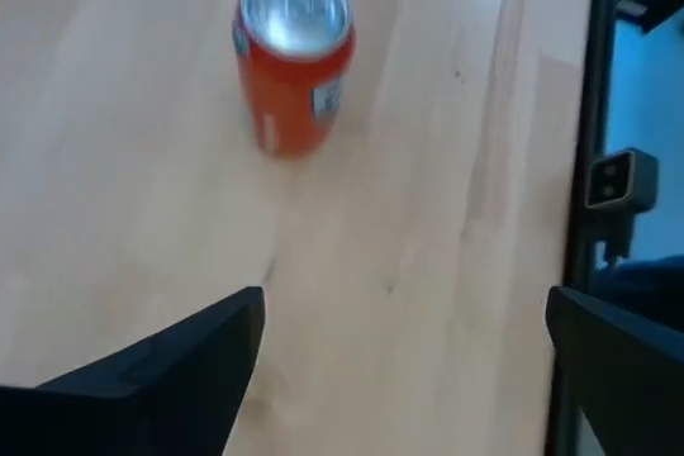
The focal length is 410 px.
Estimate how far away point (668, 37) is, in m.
1.582
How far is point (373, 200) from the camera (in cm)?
32.0
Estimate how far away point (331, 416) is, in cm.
28.3
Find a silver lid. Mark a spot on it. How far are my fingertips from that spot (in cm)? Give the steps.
Where the fingertips would meet: at (401, 304), depth ~ 11.0 cm
Silver lid: at (299, 27), depth ~ 20.4 cm
Ahead = object depth - fingertip depth = 20.4 - 11.0 = 9.4 cm
Right of the fingertips ~ -4.2 cm
Down from the fingertips ~ -12.2 cm
Straight-line distance = sqrt(ahead**2 + right**2 + down**2) = sqrt(9.4**2 + (-4.2)**2 + (-12.2)**2) = 16.0 cm
